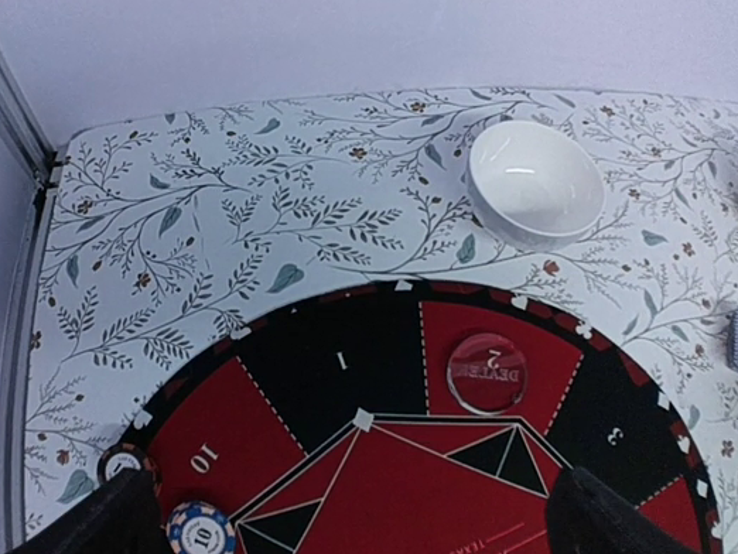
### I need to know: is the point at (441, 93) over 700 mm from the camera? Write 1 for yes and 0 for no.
0

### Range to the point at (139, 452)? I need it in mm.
The point at (139, 452) sits about 275 mm away.

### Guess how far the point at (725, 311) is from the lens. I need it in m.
That's 0.385 m.

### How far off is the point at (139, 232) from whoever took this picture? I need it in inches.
Estimated at 14.8 in.

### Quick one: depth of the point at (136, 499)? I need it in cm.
About 8.5 cm.

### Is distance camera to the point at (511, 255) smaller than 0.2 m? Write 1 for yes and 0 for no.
0

